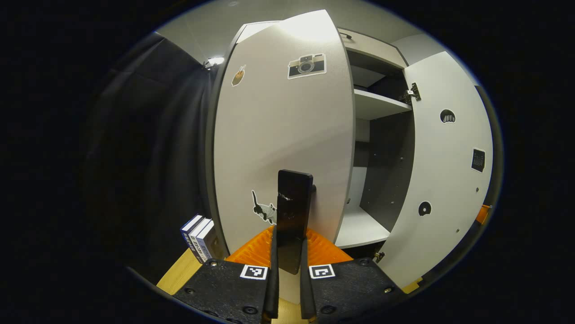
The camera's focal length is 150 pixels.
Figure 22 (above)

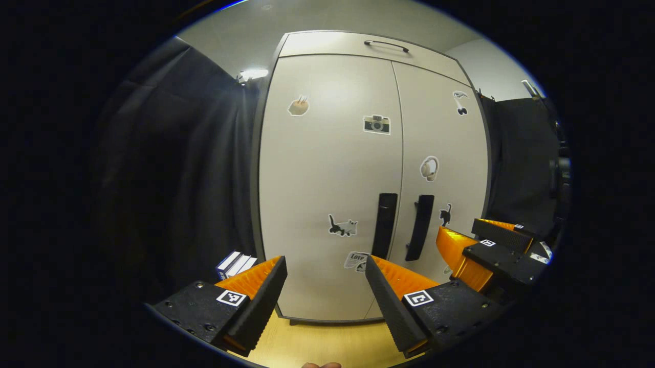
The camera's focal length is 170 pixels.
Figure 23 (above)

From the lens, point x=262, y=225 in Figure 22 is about 6.0 in away.
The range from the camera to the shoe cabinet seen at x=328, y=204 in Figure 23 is 10.8 in.
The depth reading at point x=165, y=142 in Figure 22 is 20.8 in.
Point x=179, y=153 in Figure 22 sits 24.1 in from the camera.
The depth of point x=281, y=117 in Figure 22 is 5.0 in.
